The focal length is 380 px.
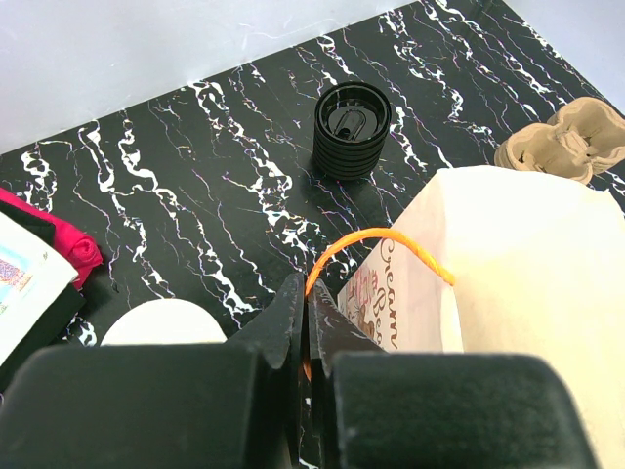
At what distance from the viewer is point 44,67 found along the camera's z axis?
1.348ft

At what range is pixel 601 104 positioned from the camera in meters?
0.546

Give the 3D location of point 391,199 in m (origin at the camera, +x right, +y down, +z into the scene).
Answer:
(0.104, -0.052, 0.515)

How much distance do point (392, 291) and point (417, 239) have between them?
4.5 centimetres

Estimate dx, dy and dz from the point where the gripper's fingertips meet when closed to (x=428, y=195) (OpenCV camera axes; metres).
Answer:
(0.068, -0.044, 0.072)

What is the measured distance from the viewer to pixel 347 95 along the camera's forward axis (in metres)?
0.462

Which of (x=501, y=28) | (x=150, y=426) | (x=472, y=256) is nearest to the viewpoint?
(x=150, y=426)

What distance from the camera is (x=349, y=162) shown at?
0.466 meters

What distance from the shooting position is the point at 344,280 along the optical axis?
1.516 feet

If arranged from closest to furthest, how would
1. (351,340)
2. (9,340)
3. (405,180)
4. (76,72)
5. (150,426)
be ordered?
(150,426) < (351,340) < (9,340) < (76,72) < (405,180)

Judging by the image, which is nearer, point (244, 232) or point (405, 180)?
point (244, 232)

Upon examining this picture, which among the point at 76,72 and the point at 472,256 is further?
the point at 76,72

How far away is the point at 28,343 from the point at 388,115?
447 mm

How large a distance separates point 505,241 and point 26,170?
53.0 cm

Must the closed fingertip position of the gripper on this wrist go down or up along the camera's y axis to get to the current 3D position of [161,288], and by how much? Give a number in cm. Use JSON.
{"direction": "down", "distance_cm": 3.8}

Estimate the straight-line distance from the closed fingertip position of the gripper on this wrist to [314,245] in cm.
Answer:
32.6

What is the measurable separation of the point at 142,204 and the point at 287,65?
0.304m

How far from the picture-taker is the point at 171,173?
0.487m

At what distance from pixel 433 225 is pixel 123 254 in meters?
0.368

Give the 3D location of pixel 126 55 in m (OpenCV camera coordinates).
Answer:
(-0.225, -0.220, 0.452)

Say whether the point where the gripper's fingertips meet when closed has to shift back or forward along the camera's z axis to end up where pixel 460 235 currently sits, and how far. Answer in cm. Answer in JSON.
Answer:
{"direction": "forward", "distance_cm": 5.0}

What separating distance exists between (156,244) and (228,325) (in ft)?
0.426

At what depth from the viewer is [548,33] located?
0.697m

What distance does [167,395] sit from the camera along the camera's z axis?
0.033m

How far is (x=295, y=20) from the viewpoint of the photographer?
56.0 centimetres

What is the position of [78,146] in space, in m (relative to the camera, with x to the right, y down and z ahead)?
(-0.302, -0.118, 0.484)
